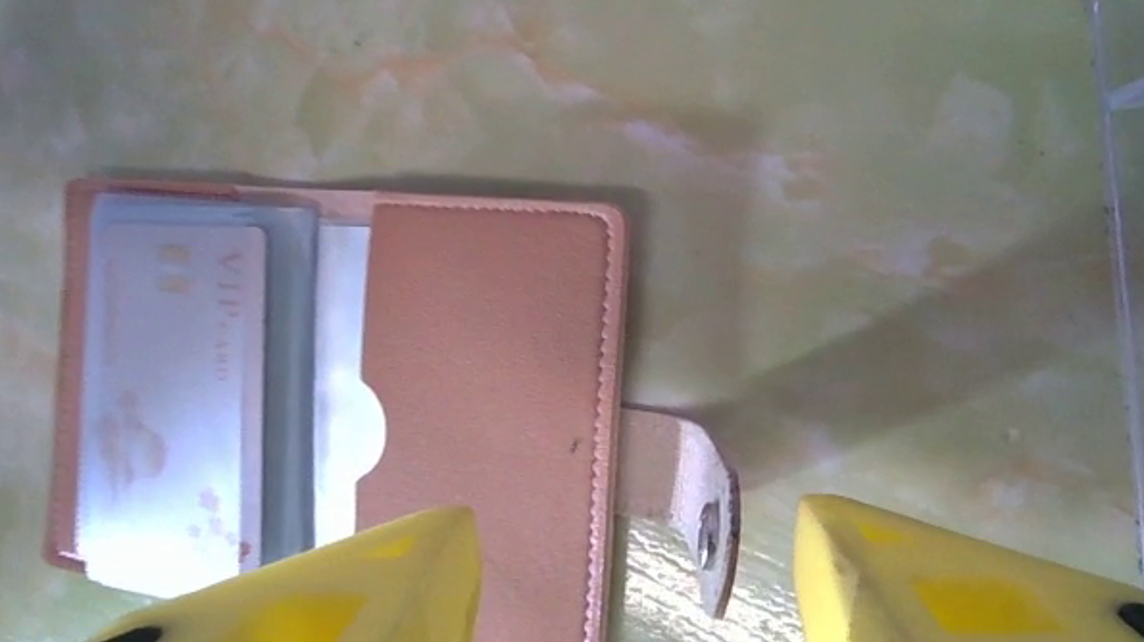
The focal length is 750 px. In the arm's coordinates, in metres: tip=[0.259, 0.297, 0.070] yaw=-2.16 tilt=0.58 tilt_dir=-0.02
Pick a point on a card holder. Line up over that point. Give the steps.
Card holder: pixel (491, 435)
Spot straight below the gripper: (732, 440)
Gap right in the image ≈ -0.053 m
Gap up in the image ≈ 0.000 m
Image right, in the arm's axes = (cos(yaw), sin(yaw)) = (cos(-2.16), sin(-2.16)) = (-0.556, -0.831)
Image up, in the arm's axes = (-sin(yaw), cos(yaw)) = (0.831, -0.556)
Move = gap right × image right + gap up × image up = -0.053 × (-0.556, -0.831) + 0.000 × (0.831, -0.556) = (0.029, 0.044) m
Goal = tip + move = (0.259, 0.297) + (0.029, 0.044) = (0.288, 0.341) m
Length of the move = √(0.029² + 0.044²) = 0.053 m
Lined up before the move (within 0.02 m)? 0.053 ≥ 0.02, so no
